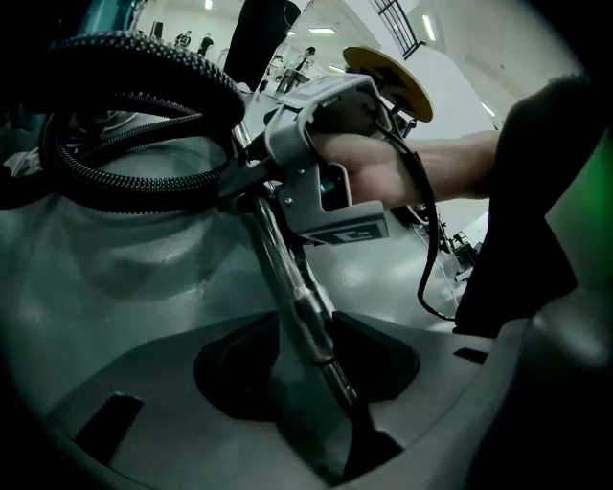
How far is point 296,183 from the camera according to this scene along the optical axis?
11.1 cm

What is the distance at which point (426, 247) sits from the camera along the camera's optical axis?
808mm

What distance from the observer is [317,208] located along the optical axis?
106 mm

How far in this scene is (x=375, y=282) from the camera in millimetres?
306

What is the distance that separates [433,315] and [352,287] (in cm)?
42.7

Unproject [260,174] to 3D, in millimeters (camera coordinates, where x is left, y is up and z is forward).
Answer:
(46, 68, 135)

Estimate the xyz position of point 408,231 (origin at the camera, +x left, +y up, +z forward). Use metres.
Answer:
(-0.575, 0.061, 0.714)

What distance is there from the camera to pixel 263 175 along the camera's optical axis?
0.438 ft

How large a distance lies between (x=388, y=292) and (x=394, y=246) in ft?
0.71

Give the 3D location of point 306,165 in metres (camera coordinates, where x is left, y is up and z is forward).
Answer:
(-0.001, 0.061, 0.107)

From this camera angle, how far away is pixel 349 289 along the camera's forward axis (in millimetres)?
260

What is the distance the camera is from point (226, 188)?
0.525 ft

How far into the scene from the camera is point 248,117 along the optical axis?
45.1 cm

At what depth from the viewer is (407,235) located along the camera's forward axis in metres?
0.65
